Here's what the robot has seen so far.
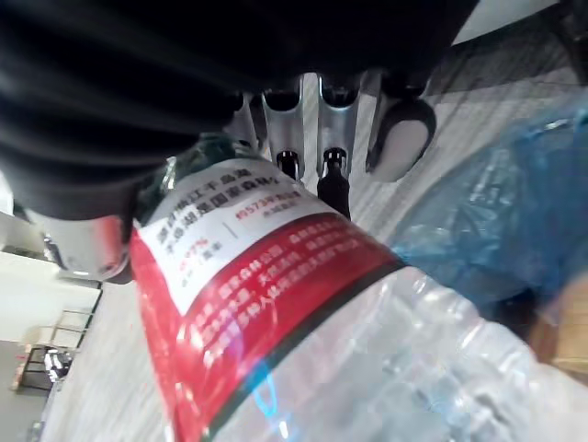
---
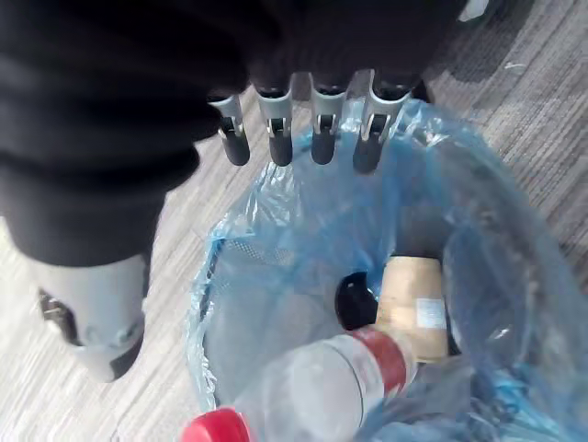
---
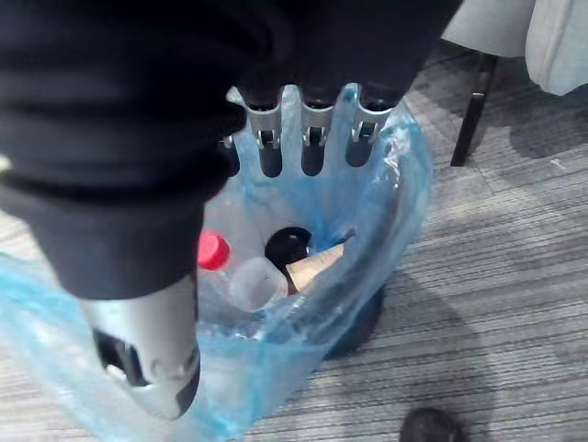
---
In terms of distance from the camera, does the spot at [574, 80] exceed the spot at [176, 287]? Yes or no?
yes

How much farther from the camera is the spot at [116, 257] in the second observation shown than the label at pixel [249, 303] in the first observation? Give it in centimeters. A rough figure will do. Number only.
5

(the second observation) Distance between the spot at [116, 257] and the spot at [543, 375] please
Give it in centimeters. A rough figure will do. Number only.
29

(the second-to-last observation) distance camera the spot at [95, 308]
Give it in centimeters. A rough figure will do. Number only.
12

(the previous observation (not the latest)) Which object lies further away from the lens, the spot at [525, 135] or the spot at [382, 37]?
spot at [525, 135]

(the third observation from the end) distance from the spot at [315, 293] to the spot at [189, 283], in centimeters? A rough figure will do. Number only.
3

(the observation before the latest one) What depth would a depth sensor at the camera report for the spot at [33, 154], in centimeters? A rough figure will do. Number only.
7

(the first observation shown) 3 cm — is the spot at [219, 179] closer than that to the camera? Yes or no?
no

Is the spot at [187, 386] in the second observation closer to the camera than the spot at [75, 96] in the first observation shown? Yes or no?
no

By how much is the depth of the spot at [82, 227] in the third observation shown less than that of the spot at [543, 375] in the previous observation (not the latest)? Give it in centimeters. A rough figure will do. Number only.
13

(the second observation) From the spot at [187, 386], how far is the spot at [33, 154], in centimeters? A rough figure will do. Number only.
68

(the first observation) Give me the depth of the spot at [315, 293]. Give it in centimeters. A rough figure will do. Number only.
6

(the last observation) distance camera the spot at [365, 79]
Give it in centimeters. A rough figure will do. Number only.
6

